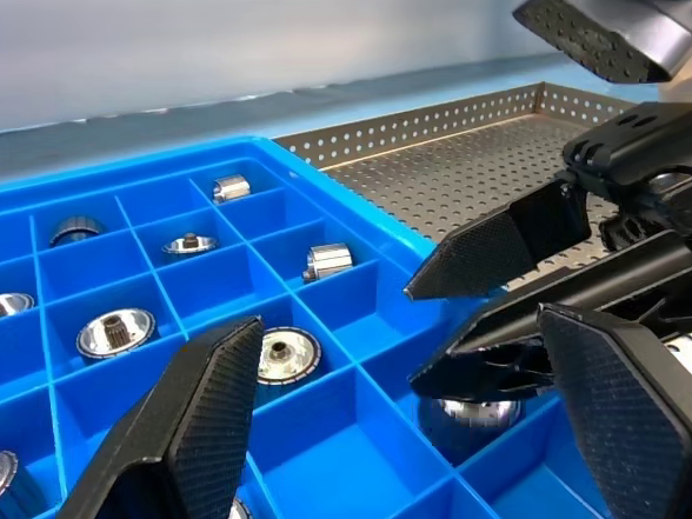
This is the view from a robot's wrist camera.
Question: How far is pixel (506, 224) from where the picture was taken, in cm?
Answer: Pixel (506, 224) sits about 16.3 centimetres away.

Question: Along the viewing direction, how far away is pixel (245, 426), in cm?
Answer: Pixel (245, 426) sits about 8.9 centimetres away.

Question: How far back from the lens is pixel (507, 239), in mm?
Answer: Depth: 167 millimetres.

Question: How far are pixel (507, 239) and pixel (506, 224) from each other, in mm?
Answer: It comes to 6 millimetres.

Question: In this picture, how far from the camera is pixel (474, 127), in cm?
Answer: Its depth is about 58.2 centimetres.

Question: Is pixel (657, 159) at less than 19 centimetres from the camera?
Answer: Yes

